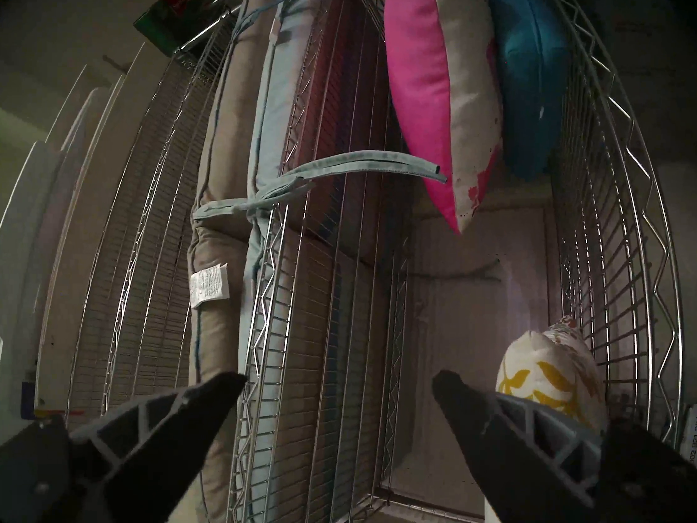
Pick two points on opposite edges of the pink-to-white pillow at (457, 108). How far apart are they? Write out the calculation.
Actual span ≈ 15.2 cm
Opposite edges: (397, 114), (501, 104)
Apparent span = √((501 - 397)² + (114 - 104)²) = 104 px
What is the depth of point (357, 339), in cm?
57.0
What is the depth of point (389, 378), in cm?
69.6
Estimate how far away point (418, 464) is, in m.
0.79
